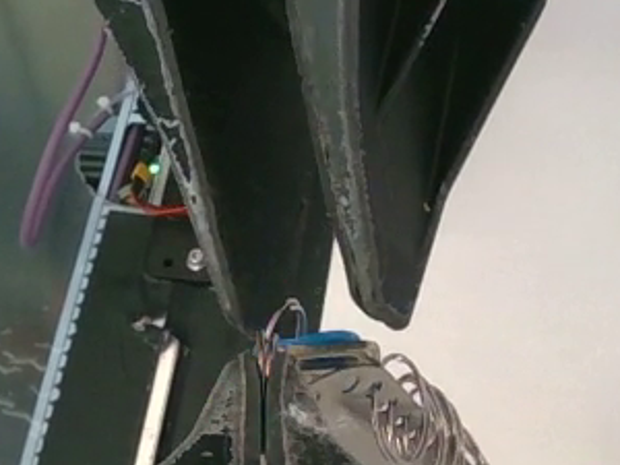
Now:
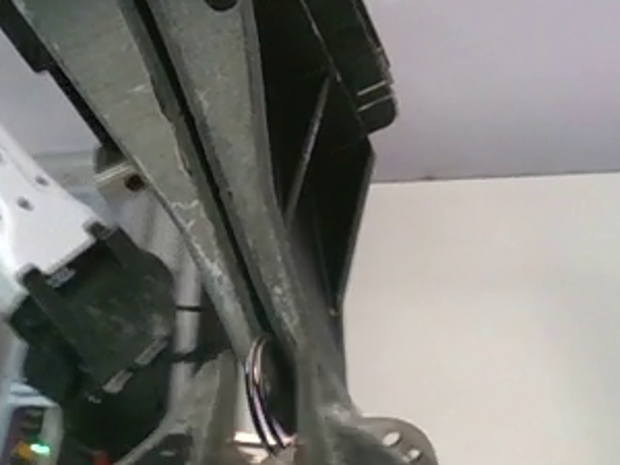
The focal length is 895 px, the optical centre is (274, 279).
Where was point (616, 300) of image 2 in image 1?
out of view
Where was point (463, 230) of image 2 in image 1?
out of view
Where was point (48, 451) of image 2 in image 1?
[160, 175]
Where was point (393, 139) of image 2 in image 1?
out of view
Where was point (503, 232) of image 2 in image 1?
out of view
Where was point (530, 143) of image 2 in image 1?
out of view
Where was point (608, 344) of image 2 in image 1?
out of view
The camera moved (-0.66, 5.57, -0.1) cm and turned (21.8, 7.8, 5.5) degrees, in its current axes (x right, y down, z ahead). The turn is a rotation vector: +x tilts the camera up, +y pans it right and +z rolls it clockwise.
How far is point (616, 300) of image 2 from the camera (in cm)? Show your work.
Match in image 1: out of view, so can't triangulate
Estimated depth ≈ 64.2 cm
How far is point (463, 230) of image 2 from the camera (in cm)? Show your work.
Match in image 1: out of view, so can't triangulate
Estimated depth ≈ 70.8 cm
